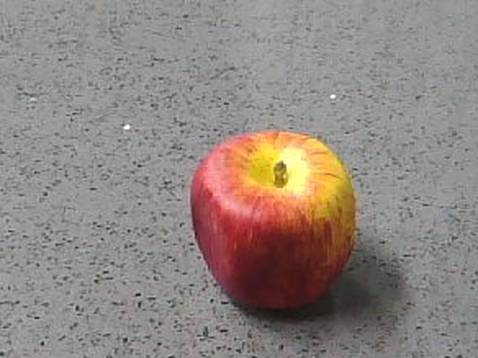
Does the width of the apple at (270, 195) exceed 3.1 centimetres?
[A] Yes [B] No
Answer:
[A] Yes
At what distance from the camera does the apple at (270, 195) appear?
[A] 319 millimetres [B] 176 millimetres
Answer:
[A] 319 millimetres
